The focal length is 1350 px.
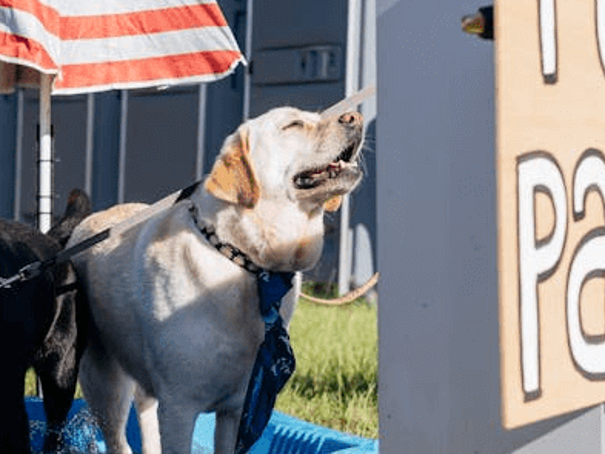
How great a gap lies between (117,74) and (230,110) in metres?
5.16

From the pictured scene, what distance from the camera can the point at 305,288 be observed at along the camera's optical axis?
361 inches

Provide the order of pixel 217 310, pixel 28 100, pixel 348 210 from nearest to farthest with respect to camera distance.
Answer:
1. pixel 217 310
2. pixel 348 210
3. pixel 28 100

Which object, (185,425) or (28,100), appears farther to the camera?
(28,100)

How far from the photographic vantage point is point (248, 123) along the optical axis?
3.52m

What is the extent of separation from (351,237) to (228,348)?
208 inches

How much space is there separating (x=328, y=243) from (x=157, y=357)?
5.39 metres

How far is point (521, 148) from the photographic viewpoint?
1.76 meters

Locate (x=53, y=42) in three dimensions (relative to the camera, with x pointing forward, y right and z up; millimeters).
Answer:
(4292, -798, 592)

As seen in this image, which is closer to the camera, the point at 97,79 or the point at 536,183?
the point at 536,183

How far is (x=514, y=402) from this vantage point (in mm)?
1730

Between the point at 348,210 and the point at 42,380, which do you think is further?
the point at 348,210

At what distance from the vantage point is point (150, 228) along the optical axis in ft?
12.1

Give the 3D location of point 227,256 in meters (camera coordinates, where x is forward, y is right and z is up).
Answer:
(3.42, -0.19, -0.07)

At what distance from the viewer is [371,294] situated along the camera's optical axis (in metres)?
8.75

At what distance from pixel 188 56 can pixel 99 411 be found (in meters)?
1.23

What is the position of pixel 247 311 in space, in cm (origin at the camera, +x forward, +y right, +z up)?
(346, -14, -22)

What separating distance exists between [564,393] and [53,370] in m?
2.25

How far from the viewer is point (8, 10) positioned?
4189 millimetres

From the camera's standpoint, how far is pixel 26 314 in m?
3.46

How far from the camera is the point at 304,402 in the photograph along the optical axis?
5.12 meters

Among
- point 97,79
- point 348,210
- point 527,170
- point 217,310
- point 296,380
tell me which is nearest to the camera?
point 527,170

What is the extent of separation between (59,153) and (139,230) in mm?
7481
